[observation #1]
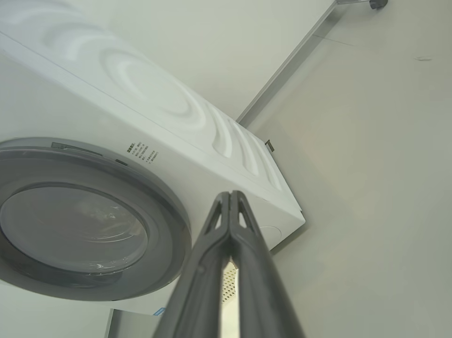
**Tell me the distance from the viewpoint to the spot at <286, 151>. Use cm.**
roughly 81.3 centimetres

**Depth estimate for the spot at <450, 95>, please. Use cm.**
roughly 45.9 centimetres

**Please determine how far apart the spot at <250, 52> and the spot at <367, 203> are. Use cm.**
roughly 71.7 centimetres

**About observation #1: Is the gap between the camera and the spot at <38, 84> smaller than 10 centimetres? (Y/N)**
N

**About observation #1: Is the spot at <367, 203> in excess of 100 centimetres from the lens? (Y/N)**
N

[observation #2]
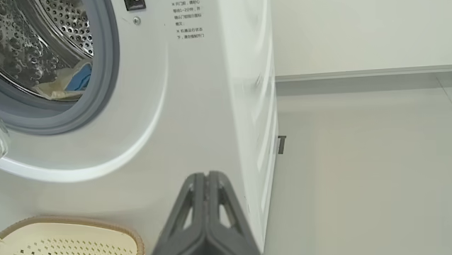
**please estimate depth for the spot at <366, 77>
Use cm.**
roughly 113.8 centimetres

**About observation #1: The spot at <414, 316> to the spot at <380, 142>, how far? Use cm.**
roughly 36.3 centimetres

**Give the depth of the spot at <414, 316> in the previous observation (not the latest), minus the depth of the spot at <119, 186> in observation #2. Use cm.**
-16.4 centimetres

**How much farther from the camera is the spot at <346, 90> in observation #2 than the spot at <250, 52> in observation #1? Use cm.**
17.7 centimetres

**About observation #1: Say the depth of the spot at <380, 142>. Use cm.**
roughly 54.1 centimetres

